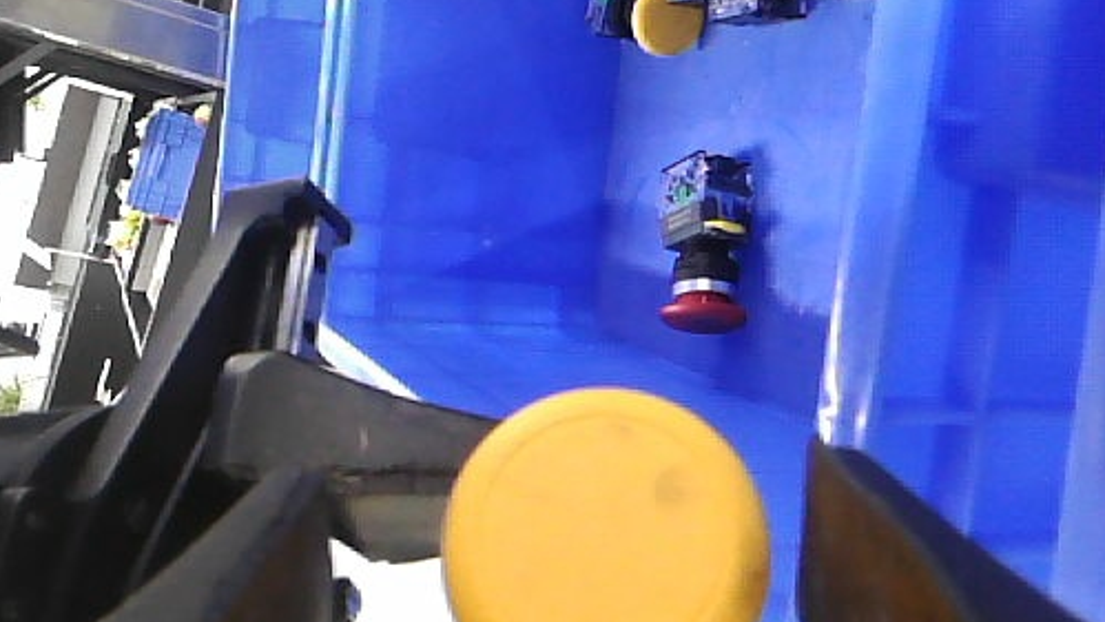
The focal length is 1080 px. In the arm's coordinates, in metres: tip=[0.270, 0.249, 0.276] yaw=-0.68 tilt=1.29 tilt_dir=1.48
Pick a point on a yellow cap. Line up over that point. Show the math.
Yellow cap: at (605, 550)
Spot straight below the gripper: (1034, 599)
Gap right in the picture ≈ 0.015 m (measured in the arm's xy plane; from this camera angle, the point appears left of the landing spot)
Gap up in the picture ≈ -0.006 m (measured in the arm's xy plane; from this camera angle, the point appears above the landing spot)
Picture right, in the arm's axes = (cos(yaw), sin(yaw)) = (cos(-0.68), sin(-0.68)) = (0.778, -0.629)
Picture up, in the arm's axes = (-sin(yaw), cos(yaw)) = (0.629, 0.778)
Move = gap right × picture right + gap up × picture up = 0.015 × (0.778, -0.629) + (-0.006) × (0.629, 0.778) = (0.008, -0.014) m
Goal = tip + move = (0.270, 0.249) + (0.008, -0.014) = (0.278, 0.235) m
Length of the move = √(0.008² + (-0.014)²) = 0.016 m
Lined up before moving (within 0.02 m)? 0.016 < 0.02, so yes
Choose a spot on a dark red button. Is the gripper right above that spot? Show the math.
Dark red button: at (700, 271)
Spot straight below the gripper: (1034, 599)
Gap right in the picture ≈ -0.258 m
Gap up in the picture ≈ 0.225 m
Picture right, in the arm's axes = (cos(yaw), sin(yaw)) = (cos(-0.68), sin(-0.68)) = (0.778, -0.629)
Picture up, in the arm's axes = (-sin(yaw), cos(yaw)) = (0.629, 0.778)
Move = gap right × picture right + gap up × picture up = -0.258 × (0.778, -0.629) + 0.225 × (0.629, 0.778) = (-0.059, 0.337) m
Goal = tip + move = (0.270, 0.249) + (-0.059, 0.337) = (0.211, 0.586) m
Length of the move = √((-0.059)² + 0.337²) = 0.342 m
Lined up (within 0.02 m)? 0.342 ≥ 0.02, so no
